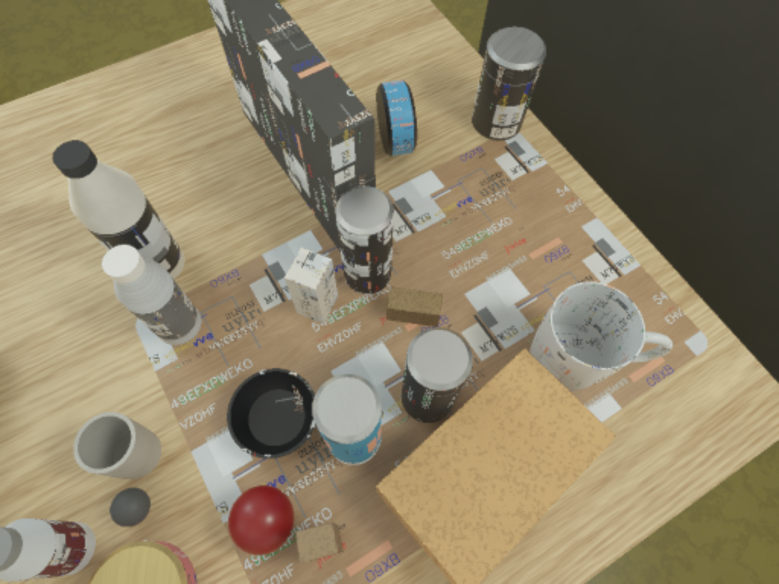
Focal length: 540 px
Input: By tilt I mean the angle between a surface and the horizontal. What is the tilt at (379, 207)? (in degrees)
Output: 1°
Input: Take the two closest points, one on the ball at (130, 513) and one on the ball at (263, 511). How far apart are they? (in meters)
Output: 0.078 metres
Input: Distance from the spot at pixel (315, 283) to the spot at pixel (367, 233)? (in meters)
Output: 0.071 metres
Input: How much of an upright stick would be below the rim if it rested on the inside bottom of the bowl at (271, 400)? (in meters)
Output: 0.023 metres
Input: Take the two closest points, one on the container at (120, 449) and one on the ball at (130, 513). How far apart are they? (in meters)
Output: 0.009 metres
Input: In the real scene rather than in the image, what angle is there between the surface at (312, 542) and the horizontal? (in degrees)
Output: 0°
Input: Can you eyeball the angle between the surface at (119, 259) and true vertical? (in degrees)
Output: 90°
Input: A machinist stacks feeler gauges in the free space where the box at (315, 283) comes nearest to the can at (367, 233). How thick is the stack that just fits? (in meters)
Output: 0.016 metres
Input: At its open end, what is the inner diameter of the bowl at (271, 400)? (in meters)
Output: 0.080 metres
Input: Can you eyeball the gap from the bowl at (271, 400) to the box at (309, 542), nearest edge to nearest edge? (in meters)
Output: 0.068 metres
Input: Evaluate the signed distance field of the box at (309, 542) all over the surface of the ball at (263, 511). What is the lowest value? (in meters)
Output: 0.010 metres
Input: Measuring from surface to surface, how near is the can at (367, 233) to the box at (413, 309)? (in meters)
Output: 0.013 metres
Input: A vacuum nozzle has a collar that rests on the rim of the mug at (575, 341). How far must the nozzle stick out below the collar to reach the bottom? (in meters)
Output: 0.091 metres
